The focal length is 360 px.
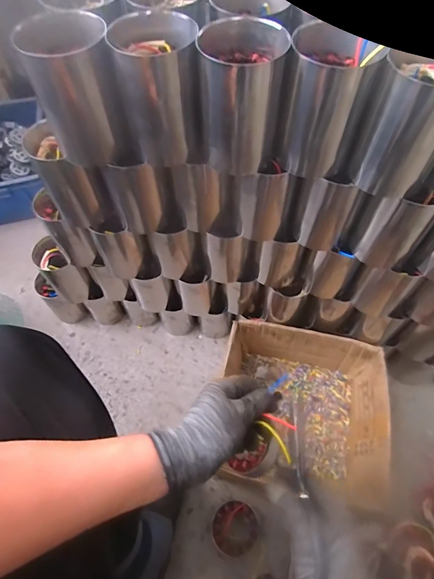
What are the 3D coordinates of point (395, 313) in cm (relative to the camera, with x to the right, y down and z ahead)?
(31.2, 4.2, 63.8)

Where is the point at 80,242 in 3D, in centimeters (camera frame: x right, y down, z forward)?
(-24.0, -8.2, 64.3)

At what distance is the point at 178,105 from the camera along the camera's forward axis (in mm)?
405

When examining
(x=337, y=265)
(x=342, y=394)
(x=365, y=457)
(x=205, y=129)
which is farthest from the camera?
(x=342, y=394)

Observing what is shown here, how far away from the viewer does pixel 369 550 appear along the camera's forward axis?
625mm

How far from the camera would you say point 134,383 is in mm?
832

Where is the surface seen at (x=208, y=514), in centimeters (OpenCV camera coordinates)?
(-1.6, 43.1, 69.8)

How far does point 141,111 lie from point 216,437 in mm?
362

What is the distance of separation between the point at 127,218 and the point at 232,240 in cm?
16.7

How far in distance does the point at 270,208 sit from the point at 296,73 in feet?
0.611

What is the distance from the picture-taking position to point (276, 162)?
450 mm

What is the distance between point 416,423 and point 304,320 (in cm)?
32.3

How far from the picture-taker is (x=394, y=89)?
0.349m

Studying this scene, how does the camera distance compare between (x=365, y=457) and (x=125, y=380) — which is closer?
(x=365, y=457)

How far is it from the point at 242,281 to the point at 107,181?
0.301 m

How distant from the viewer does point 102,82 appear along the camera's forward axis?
39.1cm

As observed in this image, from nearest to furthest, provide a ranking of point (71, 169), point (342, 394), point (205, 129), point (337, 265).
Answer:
point (205, 129) < point (71, 169) < point (337, 265) < point (342, 394)

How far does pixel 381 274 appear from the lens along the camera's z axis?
564 mm

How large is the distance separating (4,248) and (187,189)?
2.506 ft

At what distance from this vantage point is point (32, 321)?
35.92 inches

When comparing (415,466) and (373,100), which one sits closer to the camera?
(373,100)

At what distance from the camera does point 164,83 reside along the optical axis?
0.383 metres

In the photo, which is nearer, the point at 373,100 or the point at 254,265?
the point at 373,100
